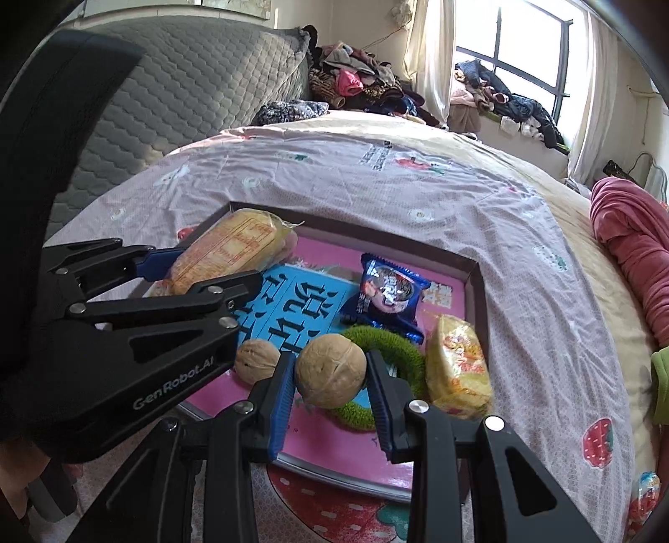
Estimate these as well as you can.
[request] Compared with the spot at pixel (308, 268), is the spot at pixel (153, 125) closer to the camera? Return a boolean.
[reply] False
[request] Compared with the spot at pixel (323, 226), is the spot at pixel (352, 471) closer to the camera? Return a boolean.
[reply] True
[request] Compared with the spot at pixel (414, 399), is the spot at pixel (200, 274) closer to the camera? Return a boolean.
[reply] False
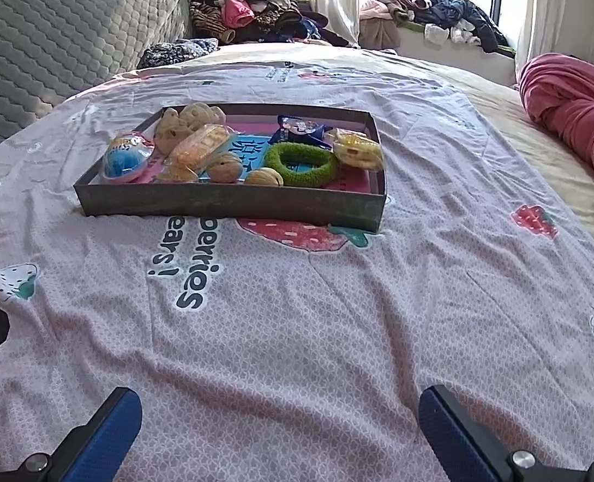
[request] Compared with the spot at pixel (531, 284), is the spot at pixel (312, 333) closer to the camera? Return a boolean.
[reply] True
[request] Compared with the spot at pixel (332, 128), is the spot at pixel (282, 276) closer to the camera? Return a boolean.
[reply] True
[request] Compared with the spot at pixel (430, 243), is the spot at pixel (393, 140) closer to the camera? Return a boolean.
[reply] False
